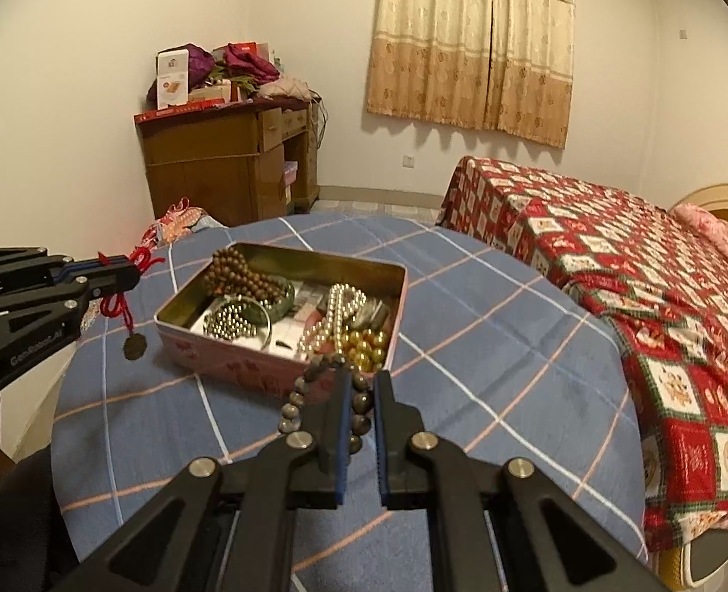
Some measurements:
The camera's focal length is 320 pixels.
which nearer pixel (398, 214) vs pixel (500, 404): Pixel (500, 404).
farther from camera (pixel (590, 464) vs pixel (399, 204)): Pixel (399, 204).
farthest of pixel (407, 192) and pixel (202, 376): Pixel (407, 192).
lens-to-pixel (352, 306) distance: 0.285 metres.
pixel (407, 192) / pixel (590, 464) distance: 2.339 metres.
